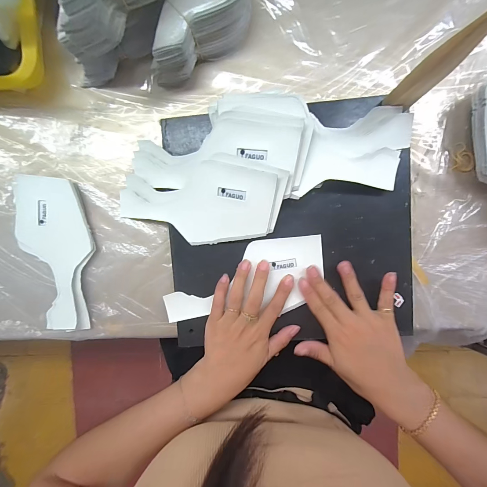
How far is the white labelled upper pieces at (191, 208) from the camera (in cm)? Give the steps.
Edge pixels: (120, 213), (277, 193)
Physical size ≈ 19.8 cm
Size in the image = √((277 - 120)² + (213 - 193)²) = 158 px
Focal length ≈ 260 px
Distance from the camera = focal length × physical size / size in the image = 260 × 19.8 / 158 = 32.6 cm
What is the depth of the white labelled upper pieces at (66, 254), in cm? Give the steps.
Edge pixels: (32, 175), (83, 329)
Physical size ≈ 22.9 cm
Size in the image = √((83 - 32)² + (329 - 175)²) = 162 px
Distance from the camera = focal length × physical size / size in the image = 260 × 22.9 / 162 = 36.8 cm
